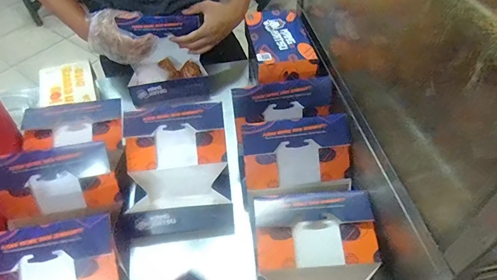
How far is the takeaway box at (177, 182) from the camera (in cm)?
61.8
